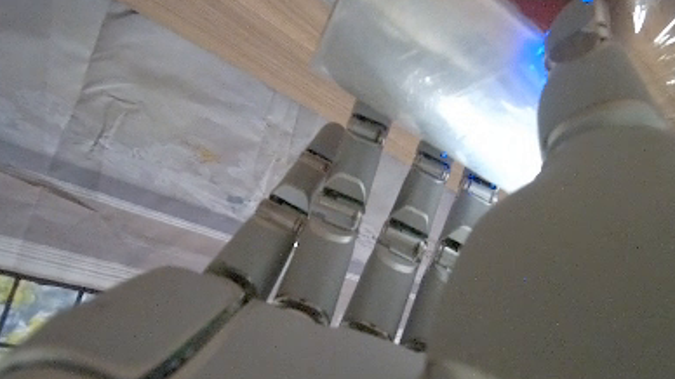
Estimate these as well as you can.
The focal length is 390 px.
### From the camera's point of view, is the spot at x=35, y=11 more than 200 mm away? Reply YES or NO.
YES

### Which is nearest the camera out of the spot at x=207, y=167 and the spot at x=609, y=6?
the spot at x=609, y=6

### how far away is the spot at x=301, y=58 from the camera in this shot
approximately 452 mm

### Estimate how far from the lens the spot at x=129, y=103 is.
approximately 490 mm

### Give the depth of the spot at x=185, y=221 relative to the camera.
approximately 510 mm

